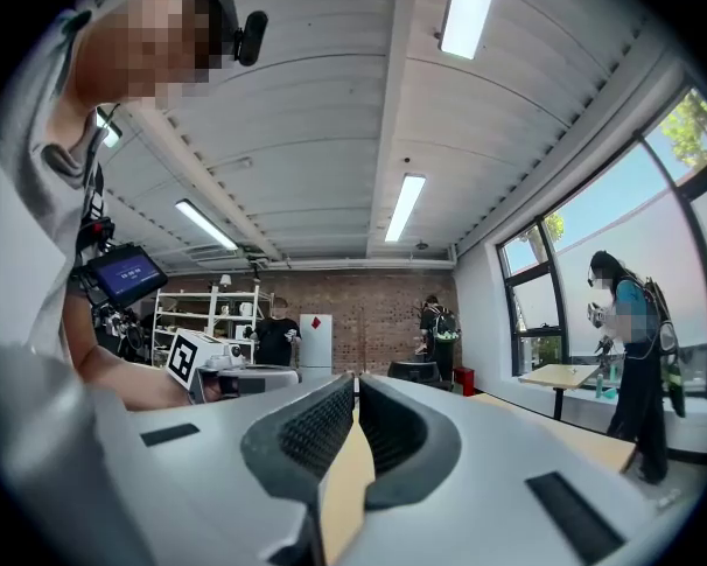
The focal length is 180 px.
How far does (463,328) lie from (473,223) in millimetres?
1909

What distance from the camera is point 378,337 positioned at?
3.182 metres

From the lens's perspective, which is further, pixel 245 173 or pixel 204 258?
pixel 204 258

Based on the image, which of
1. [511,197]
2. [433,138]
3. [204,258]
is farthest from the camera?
[204,258]

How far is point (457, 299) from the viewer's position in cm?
325.1

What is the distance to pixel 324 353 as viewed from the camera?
268.7cm

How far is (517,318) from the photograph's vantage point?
2.034 meters

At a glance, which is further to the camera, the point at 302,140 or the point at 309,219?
the point at 309,219

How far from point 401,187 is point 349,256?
83.27 inches

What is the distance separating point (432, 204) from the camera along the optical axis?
7.048ft

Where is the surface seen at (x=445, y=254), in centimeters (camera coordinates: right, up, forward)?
(188.9, 59.0, 338.5)

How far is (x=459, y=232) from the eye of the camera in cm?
273.7

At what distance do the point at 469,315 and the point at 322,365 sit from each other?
2711 millimetres

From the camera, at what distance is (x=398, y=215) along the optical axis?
6.262 feet

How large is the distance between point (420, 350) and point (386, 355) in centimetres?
62.8

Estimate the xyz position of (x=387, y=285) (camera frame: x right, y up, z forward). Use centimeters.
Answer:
(66.9, -4.5, 339.0)

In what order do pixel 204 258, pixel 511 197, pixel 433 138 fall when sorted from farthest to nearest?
pixel 204 258 → pixel 511 197 → pixel 433 138

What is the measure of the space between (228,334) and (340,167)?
3679mm

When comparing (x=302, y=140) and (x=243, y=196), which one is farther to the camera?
(x=243, y=196)

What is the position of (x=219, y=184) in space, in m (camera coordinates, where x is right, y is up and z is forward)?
(-1.643, 1.215, 1.734)

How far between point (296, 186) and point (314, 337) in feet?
7.205

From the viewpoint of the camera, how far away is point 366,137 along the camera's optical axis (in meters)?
1.341

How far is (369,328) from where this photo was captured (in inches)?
127.11
